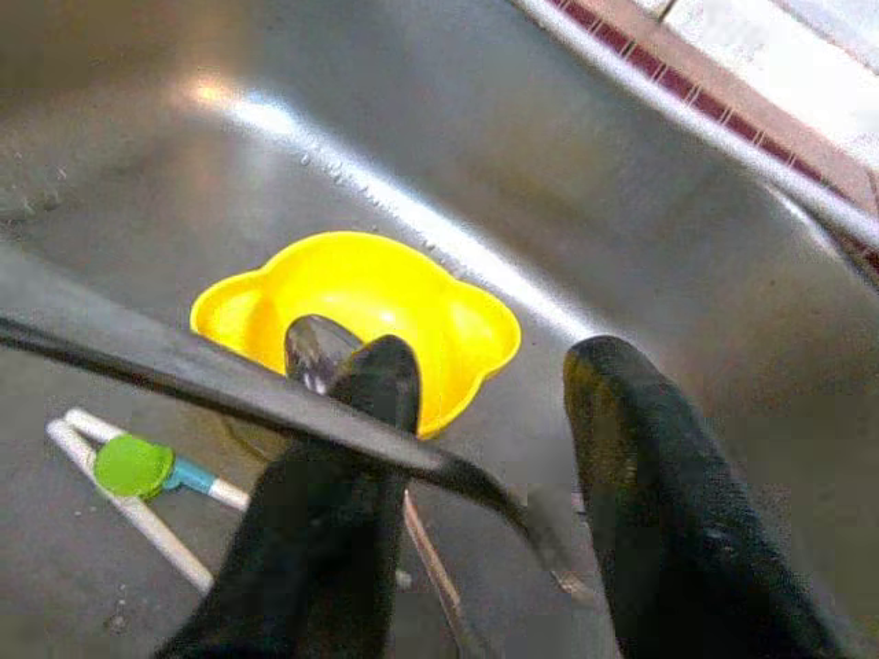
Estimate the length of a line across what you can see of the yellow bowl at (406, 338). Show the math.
Physical size ≈ 11.1 cm
Opposite edges: (253, 269), (491, 376)
Size in the image = √((491 - 253)² + (376 - 269)²) = 261 px
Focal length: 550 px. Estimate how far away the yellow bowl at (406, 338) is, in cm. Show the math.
Depth = focal length × physical size / size in the image = 550 × 11.1 / 261 = 23.4 cm
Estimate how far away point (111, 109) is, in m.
0.282
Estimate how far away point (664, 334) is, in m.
0.309
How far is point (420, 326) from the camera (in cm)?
25.9
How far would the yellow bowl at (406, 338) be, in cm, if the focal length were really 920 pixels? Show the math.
Depth = focal length × physical size / size in the image = 920 × 11.1 / 261 = 39.1 cm
